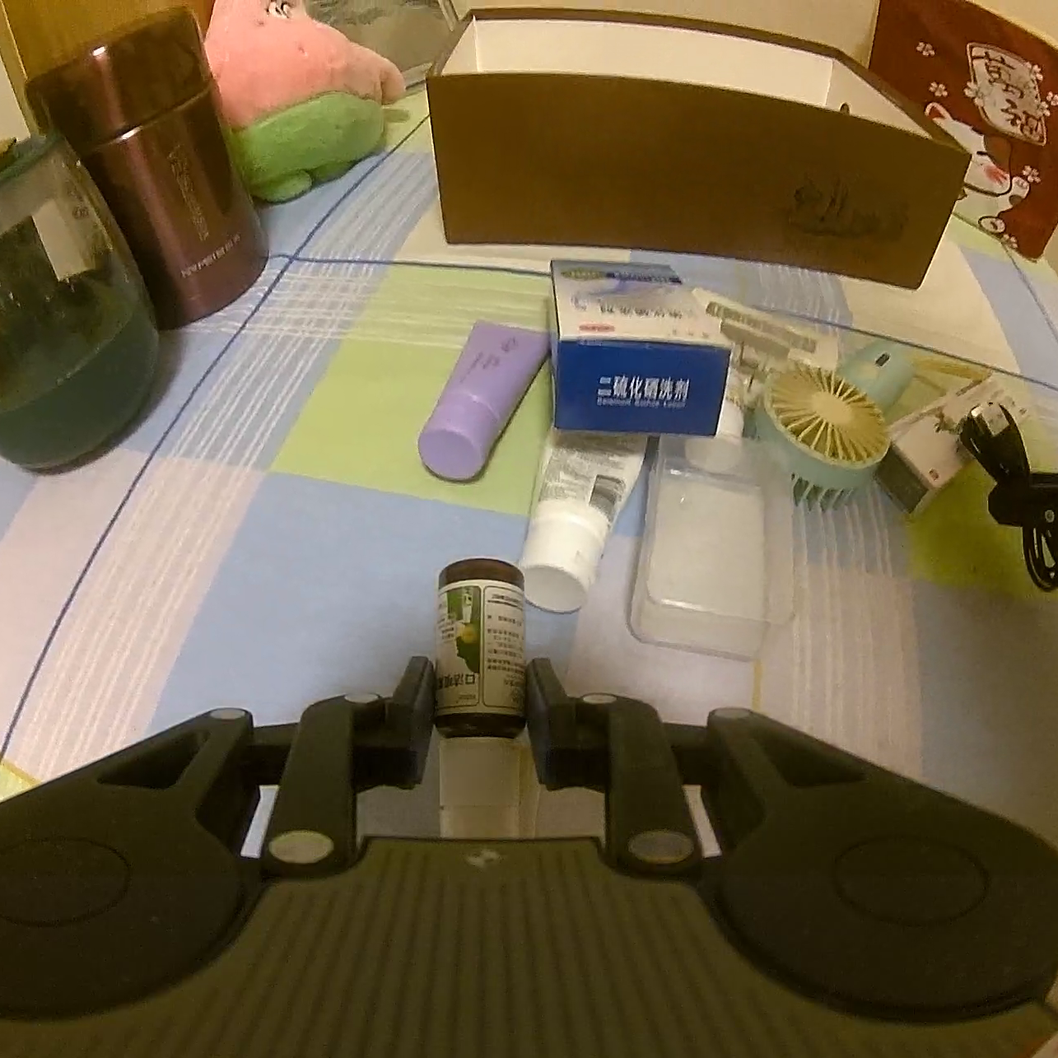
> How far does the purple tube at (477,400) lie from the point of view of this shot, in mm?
254 millimeters.
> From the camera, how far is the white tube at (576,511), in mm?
221 millimeters.
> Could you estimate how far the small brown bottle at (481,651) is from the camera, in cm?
14 centimeters.
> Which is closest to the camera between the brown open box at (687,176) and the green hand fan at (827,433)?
The green hand fan.
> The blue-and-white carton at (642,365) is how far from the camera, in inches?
8 inches.
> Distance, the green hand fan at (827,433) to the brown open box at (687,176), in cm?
19 centimeters.
